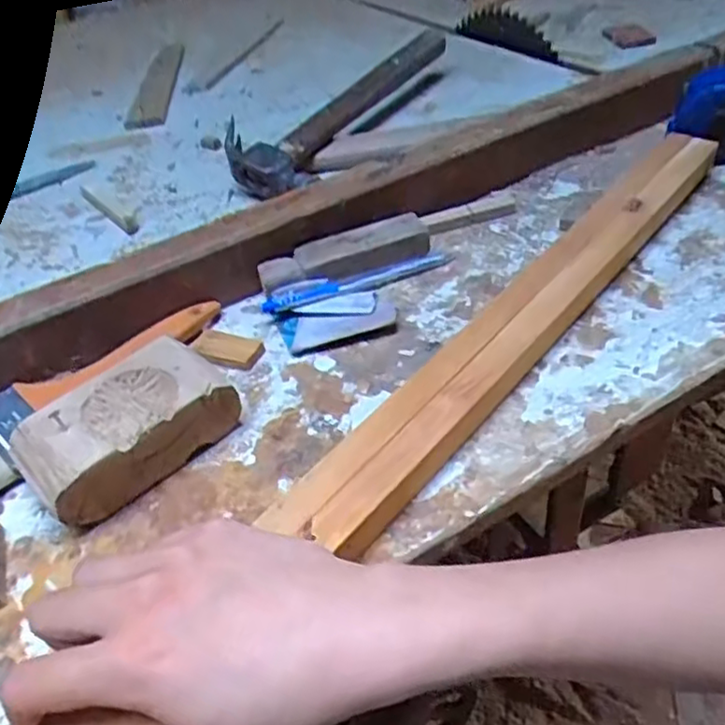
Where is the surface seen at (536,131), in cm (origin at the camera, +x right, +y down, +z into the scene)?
(13.9, -18.5, 52.9)

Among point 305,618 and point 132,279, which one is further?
point 132,279

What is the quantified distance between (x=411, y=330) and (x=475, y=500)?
13.0 centimetres

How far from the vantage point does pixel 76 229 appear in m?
0.57

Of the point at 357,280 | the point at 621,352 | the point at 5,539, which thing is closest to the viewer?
the point at 5,539

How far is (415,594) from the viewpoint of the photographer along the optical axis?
24.0cm

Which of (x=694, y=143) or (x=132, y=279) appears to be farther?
(x=694, y=143)

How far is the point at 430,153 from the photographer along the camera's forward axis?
480 millimetres

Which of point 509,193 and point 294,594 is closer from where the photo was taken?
point 294,594

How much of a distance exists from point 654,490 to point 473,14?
86.0 cm

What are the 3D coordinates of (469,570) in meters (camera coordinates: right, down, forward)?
(0.042, 0.082, 0.262)

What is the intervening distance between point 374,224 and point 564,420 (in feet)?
0.63

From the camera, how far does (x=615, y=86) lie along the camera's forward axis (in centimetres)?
59.7

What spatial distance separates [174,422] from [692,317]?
11.72 inches

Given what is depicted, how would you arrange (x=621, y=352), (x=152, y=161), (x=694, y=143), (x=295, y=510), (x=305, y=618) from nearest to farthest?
(x=305, y=618)
(x=295, y=510)
(x=621, y=352)
(x=694, y=143)
(x=152, y=161)

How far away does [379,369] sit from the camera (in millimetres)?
384

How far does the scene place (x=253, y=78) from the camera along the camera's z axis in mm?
815

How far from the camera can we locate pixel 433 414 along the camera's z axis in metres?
0.32

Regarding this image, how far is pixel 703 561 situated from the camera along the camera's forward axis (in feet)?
0.92

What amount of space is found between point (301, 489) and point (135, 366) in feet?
0.40

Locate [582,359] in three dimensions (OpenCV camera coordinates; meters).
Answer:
(0.123, -0.002, 0.370)

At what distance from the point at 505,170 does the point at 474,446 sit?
27.7cm

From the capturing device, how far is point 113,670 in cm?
21.1
